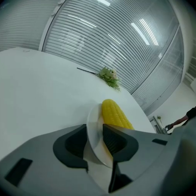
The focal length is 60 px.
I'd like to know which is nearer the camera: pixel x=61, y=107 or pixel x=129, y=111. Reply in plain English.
That would be pixel x=61, y=107.
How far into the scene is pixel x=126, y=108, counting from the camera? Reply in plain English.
Estimated at 11.3 inches.
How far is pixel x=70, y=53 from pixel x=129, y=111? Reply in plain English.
That's roughly 21.6 inches.
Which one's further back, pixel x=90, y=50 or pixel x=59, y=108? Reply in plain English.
Pixel x=90, y=50 is farther.
